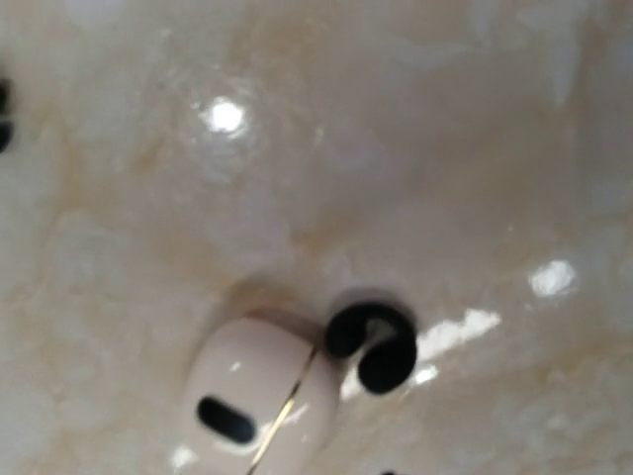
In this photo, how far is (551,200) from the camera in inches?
5.09

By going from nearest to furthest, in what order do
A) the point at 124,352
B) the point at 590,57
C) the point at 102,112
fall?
the point at 590,57, the point at 102,112, the point at 124,352

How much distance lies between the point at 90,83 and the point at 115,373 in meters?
0.101

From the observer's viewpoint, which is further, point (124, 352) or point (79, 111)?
point (124, 352)

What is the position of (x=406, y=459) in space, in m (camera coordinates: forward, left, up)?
(0.159, -0.032, -0.074)

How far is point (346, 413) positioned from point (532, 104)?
109 mm

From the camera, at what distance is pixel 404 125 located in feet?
0.433

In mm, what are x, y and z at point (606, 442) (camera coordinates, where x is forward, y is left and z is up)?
(144, -96, -67)

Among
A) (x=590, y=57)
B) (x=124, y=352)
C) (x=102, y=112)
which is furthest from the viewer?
(x=124, y=352)

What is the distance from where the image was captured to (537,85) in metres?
0.123

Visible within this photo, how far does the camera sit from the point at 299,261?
148mm

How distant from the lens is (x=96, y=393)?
178mm

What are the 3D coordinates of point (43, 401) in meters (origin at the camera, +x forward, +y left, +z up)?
(0.186, 0.110, -0.067)

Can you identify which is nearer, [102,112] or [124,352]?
[102,112]

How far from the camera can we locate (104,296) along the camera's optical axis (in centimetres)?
16.5

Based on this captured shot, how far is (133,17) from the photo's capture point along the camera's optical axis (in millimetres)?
139

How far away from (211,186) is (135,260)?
0.038 metres

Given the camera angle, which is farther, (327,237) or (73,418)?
(73,418)

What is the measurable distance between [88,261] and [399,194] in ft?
0.345

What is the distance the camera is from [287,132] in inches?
5.46

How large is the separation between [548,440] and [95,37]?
0.192 meters

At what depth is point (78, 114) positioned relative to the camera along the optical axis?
0.150 meters
